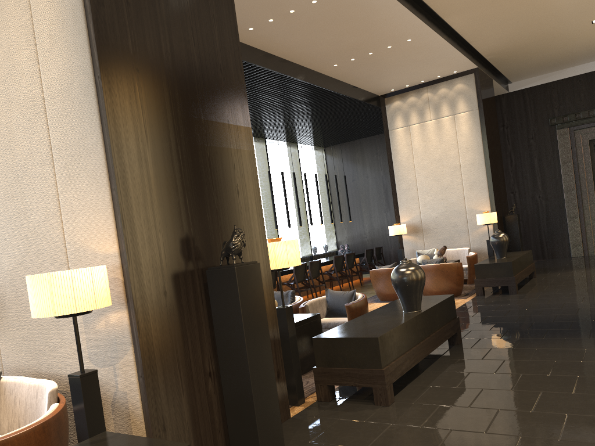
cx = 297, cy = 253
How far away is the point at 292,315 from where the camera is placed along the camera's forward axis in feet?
13.5

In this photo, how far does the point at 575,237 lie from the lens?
39.8 feet

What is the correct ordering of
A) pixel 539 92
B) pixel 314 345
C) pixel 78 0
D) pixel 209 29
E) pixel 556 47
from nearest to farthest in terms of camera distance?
pixel 78 0
pixel 209 29
pixel 314 345
pixel 556 47
pixel 539 92

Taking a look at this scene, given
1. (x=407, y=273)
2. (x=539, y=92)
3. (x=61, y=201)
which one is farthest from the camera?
(x=539, y=92)

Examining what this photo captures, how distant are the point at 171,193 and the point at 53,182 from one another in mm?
715

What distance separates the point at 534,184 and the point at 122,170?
39.0ft

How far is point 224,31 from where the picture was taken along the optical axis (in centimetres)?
362

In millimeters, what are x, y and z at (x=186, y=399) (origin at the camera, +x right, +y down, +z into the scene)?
(-649, 854, 3000)

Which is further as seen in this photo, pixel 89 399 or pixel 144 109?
pixel 144 109

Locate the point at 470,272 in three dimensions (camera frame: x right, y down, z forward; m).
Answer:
(3.31, 0.37, 9.83)

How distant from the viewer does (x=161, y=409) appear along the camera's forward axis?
2843 millimetres

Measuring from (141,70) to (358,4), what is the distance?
452 cm

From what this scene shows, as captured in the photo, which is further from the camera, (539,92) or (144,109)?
(539,92)

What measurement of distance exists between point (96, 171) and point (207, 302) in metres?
1.01

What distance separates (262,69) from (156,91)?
513 centimetres

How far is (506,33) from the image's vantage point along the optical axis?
904 centimetres

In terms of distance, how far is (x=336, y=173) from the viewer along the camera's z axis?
15437mm

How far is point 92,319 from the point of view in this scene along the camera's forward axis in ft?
9.88

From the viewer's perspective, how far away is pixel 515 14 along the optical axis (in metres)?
8.20

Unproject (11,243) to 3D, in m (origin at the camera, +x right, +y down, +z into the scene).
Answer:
(-1.90, -0.07, 3.41)

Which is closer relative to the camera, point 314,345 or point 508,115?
point 314,345

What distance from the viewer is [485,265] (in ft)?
27.0

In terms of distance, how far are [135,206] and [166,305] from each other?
58cm
